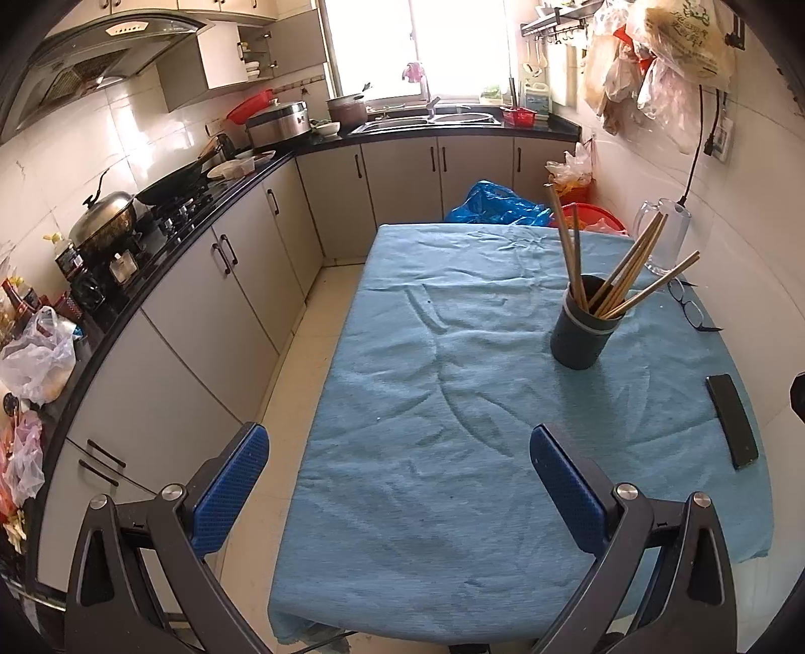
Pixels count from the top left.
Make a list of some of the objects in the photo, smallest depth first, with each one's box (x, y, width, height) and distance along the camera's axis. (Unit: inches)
1. wooden chopstick: [544, 184, 35, 114]; 10.8 in
2. wooden chopstick: [596, 215, 72, 102]; 11.4 in
3. dark gray cup: [550, 275, 71, 95]; 12.8 in
4. black wok: [135, 150, 82, 56]; 33.0 in
5. blue plastic bag: [445, 180, 107, 46]; 36.3 in
6. red plastic basket: [502, 107, 35, 21]; 45.2 in
7. rice cooker: [246, 101, 65, 49]; 45.9 in
8. red plastic basket: [226, 89, 47, 36]; 49.4 in

